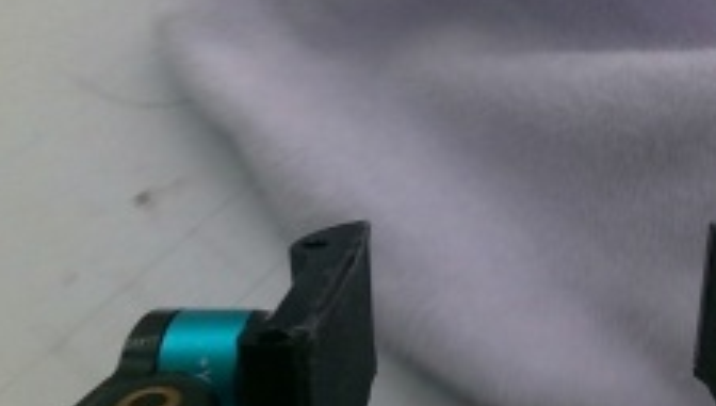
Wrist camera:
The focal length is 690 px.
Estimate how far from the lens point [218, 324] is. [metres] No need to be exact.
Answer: 0.08 metres, roughly.
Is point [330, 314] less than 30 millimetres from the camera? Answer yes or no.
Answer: No
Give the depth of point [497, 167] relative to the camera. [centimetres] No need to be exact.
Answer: Looks like 17 centimetres.
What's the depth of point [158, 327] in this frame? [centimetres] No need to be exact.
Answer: Roughly 9 centimetres from the viewpoint.
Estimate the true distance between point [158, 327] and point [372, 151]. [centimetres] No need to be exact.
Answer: Somewhere around 10 centimetres.
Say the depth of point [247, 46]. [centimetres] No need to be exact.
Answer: 21 centimetres from the camera.
